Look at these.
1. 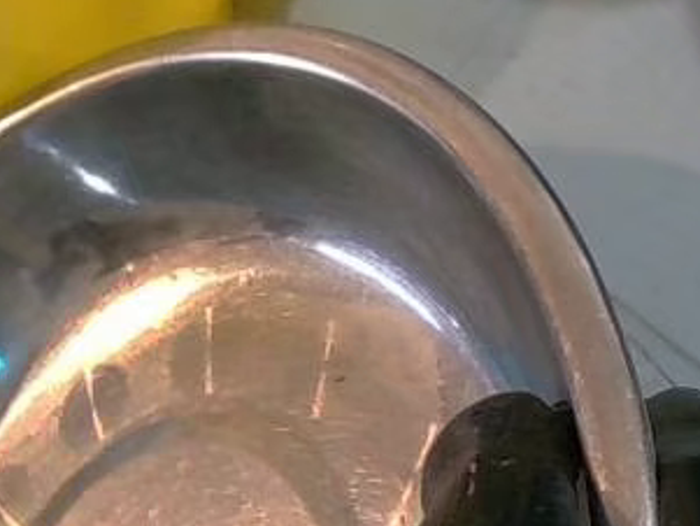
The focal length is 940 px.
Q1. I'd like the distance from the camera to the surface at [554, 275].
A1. 3.3in

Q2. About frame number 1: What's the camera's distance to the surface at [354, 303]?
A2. 5.5in

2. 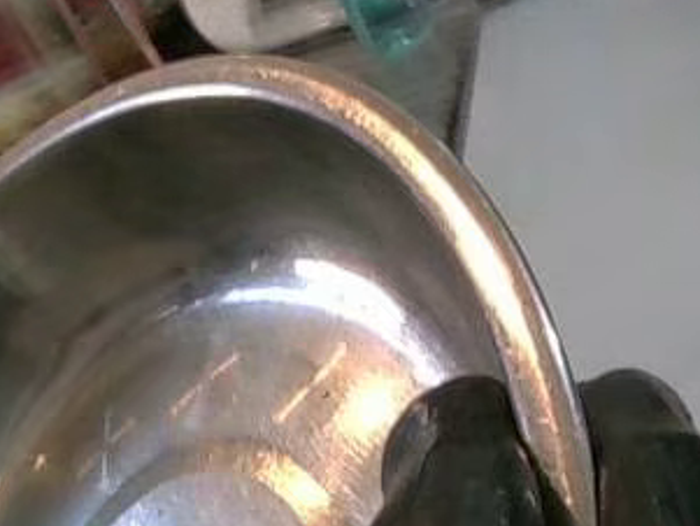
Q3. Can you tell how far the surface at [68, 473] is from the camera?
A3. 7.0in

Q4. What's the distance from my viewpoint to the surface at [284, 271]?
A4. 6.0in

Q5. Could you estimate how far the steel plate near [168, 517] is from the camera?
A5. 6.1in

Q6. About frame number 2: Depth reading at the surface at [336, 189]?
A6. 5.1in

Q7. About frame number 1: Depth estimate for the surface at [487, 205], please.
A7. 3.7in

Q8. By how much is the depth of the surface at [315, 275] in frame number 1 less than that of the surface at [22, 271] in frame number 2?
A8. 1.1in

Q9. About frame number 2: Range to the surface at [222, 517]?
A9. 5.7in

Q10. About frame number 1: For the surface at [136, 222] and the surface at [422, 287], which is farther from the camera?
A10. the surface at [136, 222]

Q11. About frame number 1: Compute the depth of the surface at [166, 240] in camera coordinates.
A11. 6.3in

